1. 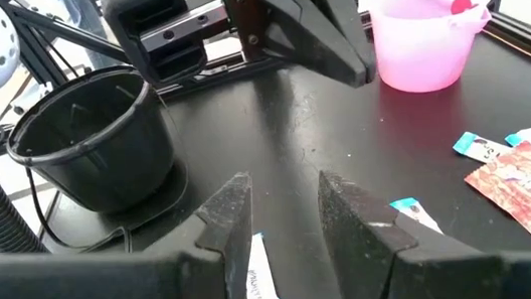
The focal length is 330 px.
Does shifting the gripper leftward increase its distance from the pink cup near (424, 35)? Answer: yes
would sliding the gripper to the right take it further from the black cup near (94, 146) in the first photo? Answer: yes
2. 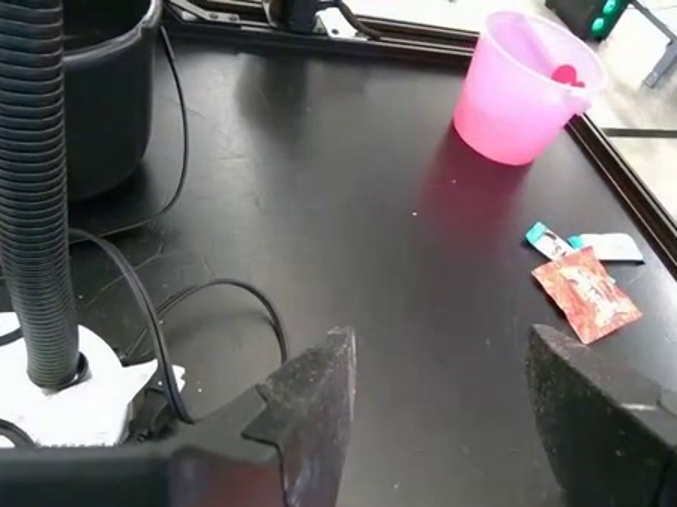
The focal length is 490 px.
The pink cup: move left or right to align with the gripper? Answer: left
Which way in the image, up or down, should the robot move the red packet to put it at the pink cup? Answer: up
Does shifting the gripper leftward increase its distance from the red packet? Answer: yes
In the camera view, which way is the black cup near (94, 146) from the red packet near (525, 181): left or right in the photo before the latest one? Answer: left
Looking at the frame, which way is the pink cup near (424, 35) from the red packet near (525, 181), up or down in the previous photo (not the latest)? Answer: up
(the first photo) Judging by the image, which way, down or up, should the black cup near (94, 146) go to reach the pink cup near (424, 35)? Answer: up
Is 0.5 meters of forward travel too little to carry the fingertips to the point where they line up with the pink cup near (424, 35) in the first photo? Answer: no
